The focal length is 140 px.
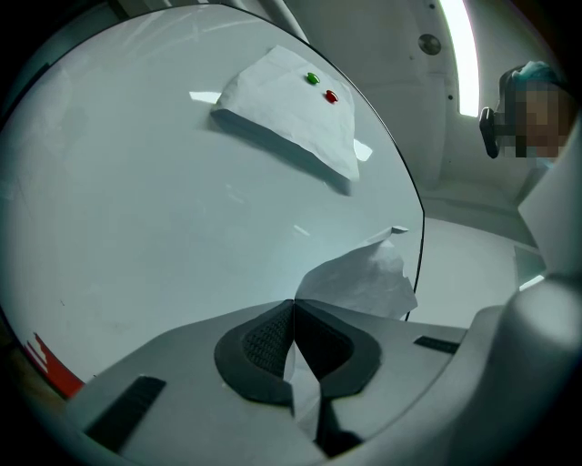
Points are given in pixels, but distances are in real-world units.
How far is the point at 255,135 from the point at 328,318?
172 mm

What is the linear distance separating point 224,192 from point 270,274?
8.3 cm

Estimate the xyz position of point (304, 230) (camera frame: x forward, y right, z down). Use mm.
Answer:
(143, 12, -1)

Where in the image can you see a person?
[535,100]

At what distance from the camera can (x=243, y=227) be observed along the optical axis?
11.2 centimetres

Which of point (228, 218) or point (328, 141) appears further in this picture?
point (328, 141)

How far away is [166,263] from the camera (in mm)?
79

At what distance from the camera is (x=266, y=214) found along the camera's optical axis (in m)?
0.124

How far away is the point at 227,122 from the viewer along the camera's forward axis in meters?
0.107

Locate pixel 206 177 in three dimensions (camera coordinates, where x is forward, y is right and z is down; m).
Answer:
(0.099, -0.071, -0.046)

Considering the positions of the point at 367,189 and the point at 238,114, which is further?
the point at 367,189

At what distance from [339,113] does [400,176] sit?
0.908 ft

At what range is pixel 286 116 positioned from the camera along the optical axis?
0.133 m

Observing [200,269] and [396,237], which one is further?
[396,237]

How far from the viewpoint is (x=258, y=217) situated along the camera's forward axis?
12.0 centimetres

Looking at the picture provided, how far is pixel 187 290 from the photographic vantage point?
8.5cm

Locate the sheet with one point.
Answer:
(362, 273)

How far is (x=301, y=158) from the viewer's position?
0.149 metres
